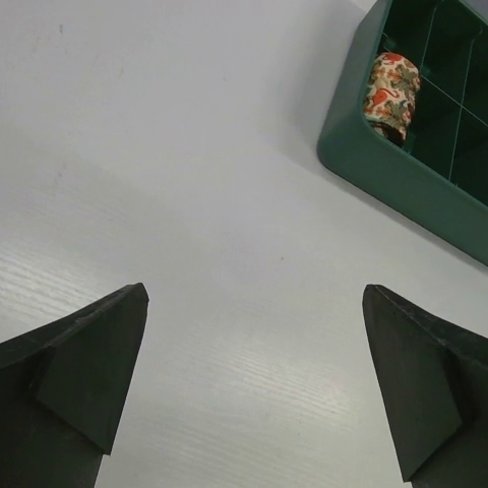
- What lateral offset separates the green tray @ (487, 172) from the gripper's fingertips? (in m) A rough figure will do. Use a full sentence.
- For the fingers to line up with the green tray @ (487, 172), the hand should shift 0.24 m to the right.
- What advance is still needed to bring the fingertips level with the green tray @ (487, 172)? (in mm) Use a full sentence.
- In the pointing direction, the distance still to close between the jaws and the green tray @ (487, 172) is 243 mm.
